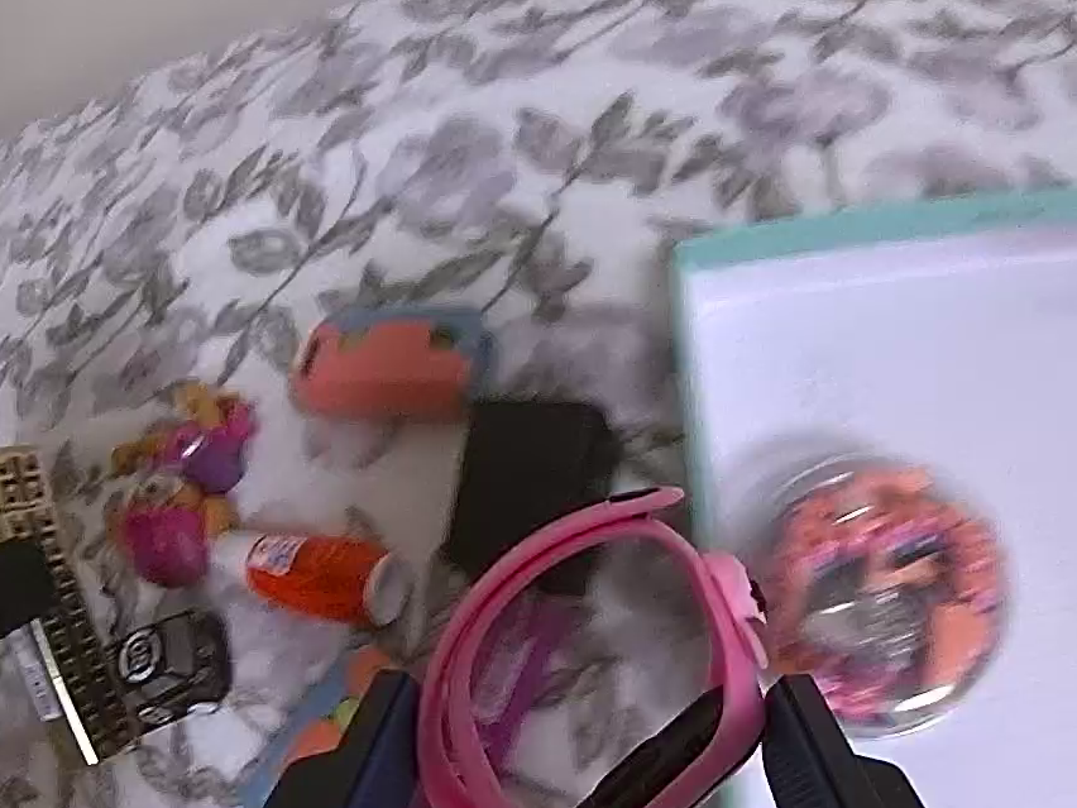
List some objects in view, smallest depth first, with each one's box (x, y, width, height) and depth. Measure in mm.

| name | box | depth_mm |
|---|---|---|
| round clear container | [750, 455, 256, 282] | 180 |
| small orange bottle | [212, 531, 200, 97] | 226 |
| pink and purple figurine | [109, 381, 148, 207] | 240 |

